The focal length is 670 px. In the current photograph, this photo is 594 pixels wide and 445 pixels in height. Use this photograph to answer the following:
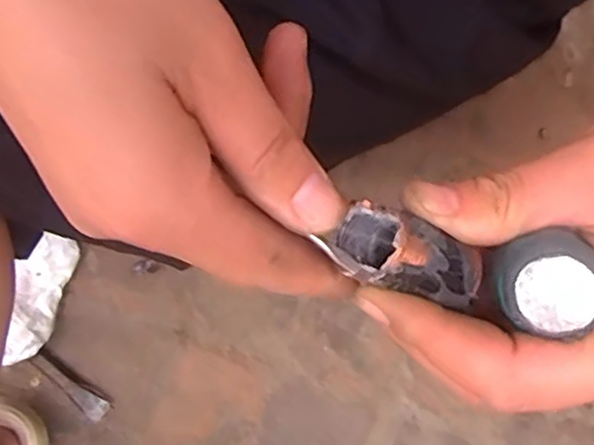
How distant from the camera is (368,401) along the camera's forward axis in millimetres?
704

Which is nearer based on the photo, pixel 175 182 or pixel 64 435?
pixel 175 182

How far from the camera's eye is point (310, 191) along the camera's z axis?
0.177 meters

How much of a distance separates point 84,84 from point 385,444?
0.620 meters

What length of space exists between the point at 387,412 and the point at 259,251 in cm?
56.6

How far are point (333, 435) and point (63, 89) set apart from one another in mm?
608

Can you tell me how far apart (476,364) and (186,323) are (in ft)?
1.810

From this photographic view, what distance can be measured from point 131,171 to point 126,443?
22.32 inches

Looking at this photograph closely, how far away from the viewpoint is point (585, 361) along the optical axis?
17.1 cm

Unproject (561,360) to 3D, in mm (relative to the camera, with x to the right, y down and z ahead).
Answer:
(66, 35, 172)

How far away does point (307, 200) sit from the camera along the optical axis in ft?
0.582

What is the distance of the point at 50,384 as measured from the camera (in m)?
0.656

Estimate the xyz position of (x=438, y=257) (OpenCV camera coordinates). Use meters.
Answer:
(0.038, 0.009, 0.184)

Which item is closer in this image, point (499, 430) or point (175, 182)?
point (175, 182)

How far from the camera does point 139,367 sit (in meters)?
0.677

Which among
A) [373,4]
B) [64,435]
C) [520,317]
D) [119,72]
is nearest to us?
[119,72]

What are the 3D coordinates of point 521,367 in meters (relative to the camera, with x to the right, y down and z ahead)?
(0.056, 0.037, 0.172)

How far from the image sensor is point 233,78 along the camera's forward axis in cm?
16.2

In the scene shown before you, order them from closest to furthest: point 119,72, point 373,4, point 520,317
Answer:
point 119,72 → point 520,317 → point 373,4

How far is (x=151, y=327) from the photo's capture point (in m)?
0.690

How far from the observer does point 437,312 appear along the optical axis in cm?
18.3

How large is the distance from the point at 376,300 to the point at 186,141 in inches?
2.79

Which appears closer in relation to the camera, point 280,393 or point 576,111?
point 280,393
